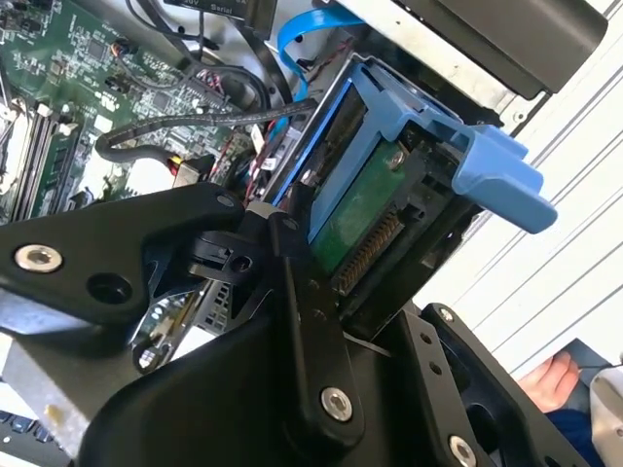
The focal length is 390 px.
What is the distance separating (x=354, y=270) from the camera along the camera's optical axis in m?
0.101

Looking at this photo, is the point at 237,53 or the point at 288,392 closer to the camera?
the point at 288,392

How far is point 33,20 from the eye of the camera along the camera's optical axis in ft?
0.956

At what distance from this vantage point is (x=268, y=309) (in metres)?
0.093

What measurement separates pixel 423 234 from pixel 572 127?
0.981ft

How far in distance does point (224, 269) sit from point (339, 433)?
5.7 cm

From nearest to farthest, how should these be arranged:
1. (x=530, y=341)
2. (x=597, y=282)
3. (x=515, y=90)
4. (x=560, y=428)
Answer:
(x=515, y=90) → (x=597, y=282) → (x=530, y=341) → (x=560, y=428)

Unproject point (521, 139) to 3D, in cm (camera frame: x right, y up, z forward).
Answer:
(17.5, 7.7, 31.8)

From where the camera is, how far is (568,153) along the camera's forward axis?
0.318 m

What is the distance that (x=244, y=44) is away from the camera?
0.976 ft

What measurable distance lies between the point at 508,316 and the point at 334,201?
1.165 feet

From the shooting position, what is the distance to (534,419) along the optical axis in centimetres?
8.9

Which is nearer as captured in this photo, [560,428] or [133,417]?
[133,417]

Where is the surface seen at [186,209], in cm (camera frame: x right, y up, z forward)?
(-3.1, 0.6, 9.8)

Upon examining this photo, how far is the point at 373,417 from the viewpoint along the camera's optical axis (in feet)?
0.254

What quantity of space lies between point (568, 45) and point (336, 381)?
0.494ft

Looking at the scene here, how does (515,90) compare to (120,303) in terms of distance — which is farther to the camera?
(515,90)

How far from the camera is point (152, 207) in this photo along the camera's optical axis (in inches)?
3.61

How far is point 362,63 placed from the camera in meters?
0.159

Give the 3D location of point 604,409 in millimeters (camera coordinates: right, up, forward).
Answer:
(512, -308, 663)

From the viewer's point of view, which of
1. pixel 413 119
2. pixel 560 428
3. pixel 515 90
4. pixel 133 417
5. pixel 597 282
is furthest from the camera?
pixel 560 428

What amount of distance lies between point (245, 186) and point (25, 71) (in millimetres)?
207

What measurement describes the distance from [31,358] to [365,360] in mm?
67
